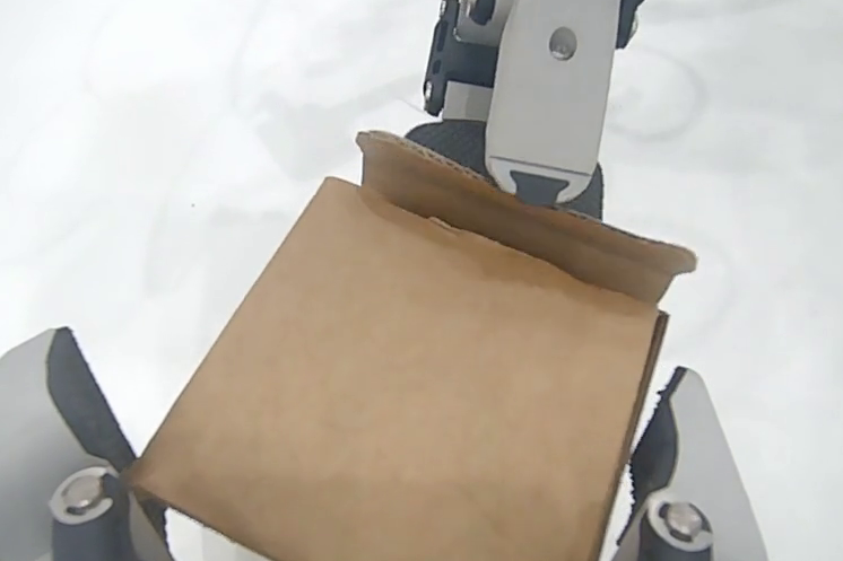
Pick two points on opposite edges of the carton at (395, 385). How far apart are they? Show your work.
Physical span ≈ 8.2 cm
Edges: (229, 321), (623, 473)
Apparent span = √((623 − 229)² + (473 − 321)²) = 422 px
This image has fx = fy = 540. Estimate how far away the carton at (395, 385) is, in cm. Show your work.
Depth = focal length × physical span ÷ apparent span = 540 × 8.2 ÷ 422 = 10.5 cm
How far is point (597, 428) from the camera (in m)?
0.102
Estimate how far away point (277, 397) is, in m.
0.102
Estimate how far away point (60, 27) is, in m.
0.291
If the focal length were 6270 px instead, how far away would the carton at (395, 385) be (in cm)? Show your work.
Depth = focal length × physical span ÷ apparent span = 6270 × 8.2 ÷ 422 = 121.8 cm
